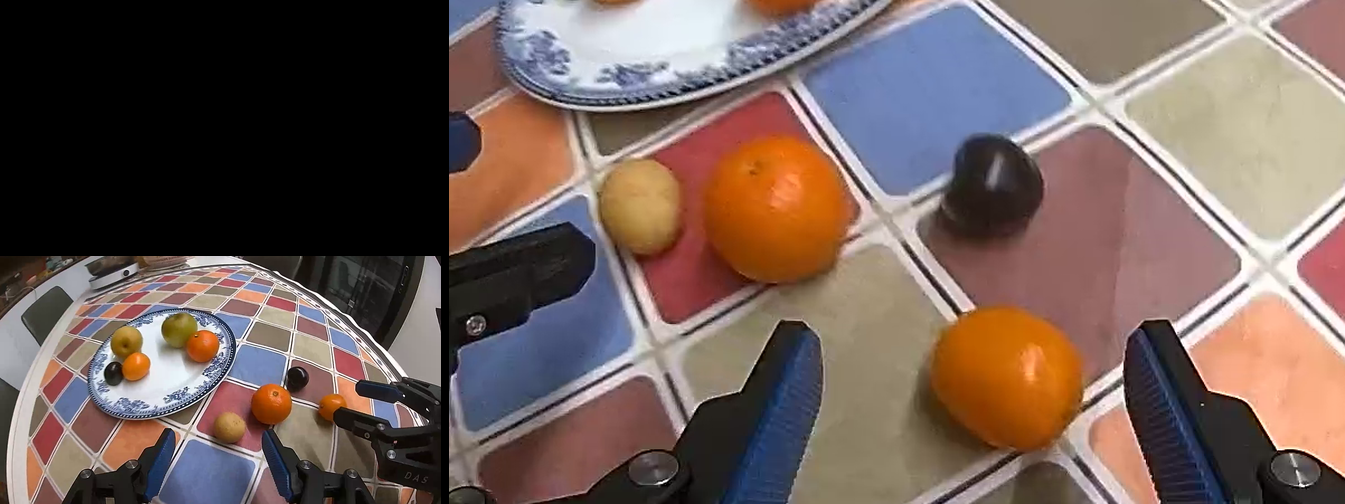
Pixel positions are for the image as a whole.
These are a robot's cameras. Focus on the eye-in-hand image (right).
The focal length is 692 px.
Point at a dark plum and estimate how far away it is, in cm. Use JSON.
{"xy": [992, 187], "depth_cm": 17.7}
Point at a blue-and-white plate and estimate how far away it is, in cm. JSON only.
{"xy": [673, 51], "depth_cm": 24.3}
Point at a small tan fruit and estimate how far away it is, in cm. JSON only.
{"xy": [641, 206], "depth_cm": 17.9}
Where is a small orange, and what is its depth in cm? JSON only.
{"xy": [1009, 375], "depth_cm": 13.9}
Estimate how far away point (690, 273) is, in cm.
18.7
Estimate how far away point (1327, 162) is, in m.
0.199
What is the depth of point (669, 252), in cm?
19.2
